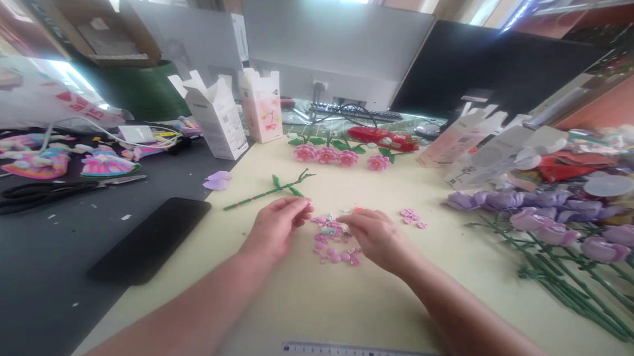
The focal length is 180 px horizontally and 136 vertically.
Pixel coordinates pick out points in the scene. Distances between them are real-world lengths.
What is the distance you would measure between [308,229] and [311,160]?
25.6cm

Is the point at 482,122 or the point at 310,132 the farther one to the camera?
the point at 310,132

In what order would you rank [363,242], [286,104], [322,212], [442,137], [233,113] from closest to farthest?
[363,242], [322,212], [233,113], [442,137], [286,104]

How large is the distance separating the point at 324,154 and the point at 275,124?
0.640 feet

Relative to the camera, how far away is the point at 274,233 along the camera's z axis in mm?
221

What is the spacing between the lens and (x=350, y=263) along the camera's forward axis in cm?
28.3

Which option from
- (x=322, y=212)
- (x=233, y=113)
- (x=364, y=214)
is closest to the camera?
(x=364, y=214)

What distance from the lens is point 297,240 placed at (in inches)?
11.97

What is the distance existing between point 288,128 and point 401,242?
0.595m

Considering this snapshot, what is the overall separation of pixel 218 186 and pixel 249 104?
10.93 inches

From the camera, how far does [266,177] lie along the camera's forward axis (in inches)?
16.76

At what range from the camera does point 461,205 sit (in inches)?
15.35

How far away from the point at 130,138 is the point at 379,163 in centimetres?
59.6

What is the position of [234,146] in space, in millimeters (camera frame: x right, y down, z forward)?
(-203, -104, 440)

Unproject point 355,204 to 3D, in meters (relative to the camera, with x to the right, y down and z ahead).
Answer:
(0.086, 0.079, 0.386)

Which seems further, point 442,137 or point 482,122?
point 442,137

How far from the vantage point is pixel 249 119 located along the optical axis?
48.7cm

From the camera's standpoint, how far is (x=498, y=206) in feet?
1.268

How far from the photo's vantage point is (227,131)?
1.301 ft

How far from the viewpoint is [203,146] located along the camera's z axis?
1.670 ft

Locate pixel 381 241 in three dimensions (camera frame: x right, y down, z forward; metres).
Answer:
(0.084, 0.110, 0.223)

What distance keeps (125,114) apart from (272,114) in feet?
1.504

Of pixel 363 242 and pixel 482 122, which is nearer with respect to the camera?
pixel 363 242
